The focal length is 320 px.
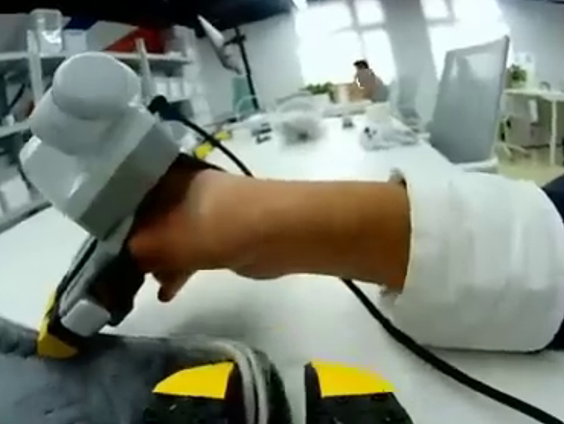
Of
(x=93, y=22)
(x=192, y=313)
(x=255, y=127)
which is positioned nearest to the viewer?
(x=192, y=313)

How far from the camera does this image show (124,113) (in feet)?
0.40

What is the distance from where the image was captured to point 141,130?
0.420 feet

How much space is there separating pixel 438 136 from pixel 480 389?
1.11 metres

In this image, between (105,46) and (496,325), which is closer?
(496,325)

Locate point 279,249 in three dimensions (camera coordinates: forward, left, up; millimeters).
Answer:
(154, 1, -18)

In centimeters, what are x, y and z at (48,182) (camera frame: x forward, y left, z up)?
(11.9, 10.6, 1.4)

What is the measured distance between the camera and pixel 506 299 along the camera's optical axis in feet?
0.40

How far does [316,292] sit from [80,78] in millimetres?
197

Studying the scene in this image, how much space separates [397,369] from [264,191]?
113 mm

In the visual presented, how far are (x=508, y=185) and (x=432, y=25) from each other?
18.913 ft

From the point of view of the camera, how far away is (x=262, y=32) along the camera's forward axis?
16.763 ft

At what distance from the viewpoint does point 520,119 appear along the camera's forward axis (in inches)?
132.01

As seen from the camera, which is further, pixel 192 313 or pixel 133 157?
pixel 192 313

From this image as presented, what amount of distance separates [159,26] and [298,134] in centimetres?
443.3

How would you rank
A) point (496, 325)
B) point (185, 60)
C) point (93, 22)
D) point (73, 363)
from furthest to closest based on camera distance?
1. point (185, 60)
2. point (93, 22)
3. point (73, 363)
4. point (496, 325)

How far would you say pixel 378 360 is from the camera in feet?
0.50

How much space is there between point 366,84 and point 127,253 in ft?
14.41

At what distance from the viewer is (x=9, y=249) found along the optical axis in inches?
20.87

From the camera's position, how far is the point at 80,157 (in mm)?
119

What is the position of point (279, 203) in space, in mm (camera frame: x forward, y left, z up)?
(153, 1, 4)

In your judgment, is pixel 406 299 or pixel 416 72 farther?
pixel 416 72

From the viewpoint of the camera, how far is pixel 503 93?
634 mm
